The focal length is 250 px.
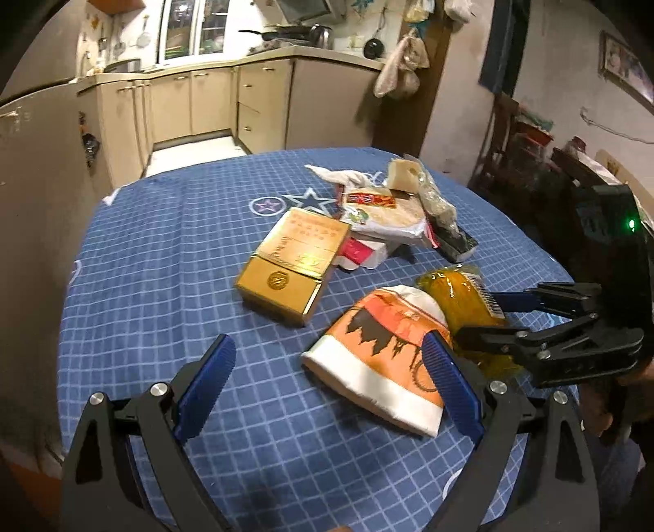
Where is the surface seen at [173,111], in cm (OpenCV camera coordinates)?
(-142.6, -145.6, 161.0)

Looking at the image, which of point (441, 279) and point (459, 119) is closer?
point (441, 279)

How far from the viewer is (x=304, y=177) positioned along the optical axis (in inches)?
13.32

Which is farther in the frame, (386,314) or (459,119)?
(459,119)

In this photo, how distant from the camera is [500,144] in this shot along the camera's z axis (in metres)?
1.298

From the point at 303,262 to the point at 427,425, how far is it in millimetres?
134

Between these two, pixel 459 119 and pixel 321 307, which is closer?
pixel 321 307

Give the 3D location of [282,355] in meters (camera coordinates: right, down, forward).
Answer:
(-0.030, 0.055, 0.155)

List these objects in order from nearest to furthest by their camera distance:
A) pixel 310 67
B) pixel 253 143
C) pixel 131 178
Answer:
pixel 310 67
pixel 131 178
pixel 253 143

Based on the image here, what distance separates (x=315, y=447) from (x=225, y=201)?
0.263m

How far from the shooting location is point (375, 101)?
1065 mm

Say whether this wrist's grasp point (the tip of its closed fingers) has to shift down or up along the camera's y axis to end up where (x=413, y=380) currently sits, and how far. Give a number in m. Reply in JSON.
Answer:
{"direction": "down", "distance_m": 0.028}

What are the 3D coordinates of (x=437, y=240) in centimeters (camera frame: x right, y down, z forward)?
(11.8, -3.3, 25.4)

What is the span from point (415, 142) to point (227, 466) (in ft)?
4.242

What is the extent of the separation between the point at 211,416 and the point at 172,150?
2.448 m

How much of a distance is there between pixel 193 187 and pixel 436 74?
1.117m

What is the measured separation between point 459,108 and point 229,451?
147.7 centimetres

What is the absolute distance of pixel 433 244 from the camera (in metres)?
0.219

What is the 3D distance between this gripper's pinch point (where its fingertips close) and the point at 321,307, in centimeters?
5.7

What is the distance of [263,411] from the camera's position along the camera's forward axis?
4.98 inches

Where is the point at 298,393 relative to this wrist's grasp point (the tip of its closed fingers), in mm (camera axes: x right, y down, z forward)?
(-19, 39, 8)

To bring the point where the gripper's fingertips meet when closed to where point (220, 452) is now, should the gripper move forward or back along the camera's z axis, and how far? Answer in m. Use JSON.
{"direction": "back", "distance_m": 0.028}

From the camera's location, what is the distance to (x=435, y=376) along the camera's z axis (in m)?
0.096

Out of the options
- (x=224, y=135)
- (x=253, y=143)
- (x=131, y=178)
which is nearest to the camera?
(x=131, y=178)

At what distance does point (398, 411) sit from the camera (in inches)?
4.63

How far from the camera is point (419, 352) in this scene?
14.0 cm

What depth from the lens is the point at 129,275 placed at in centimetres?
17.3
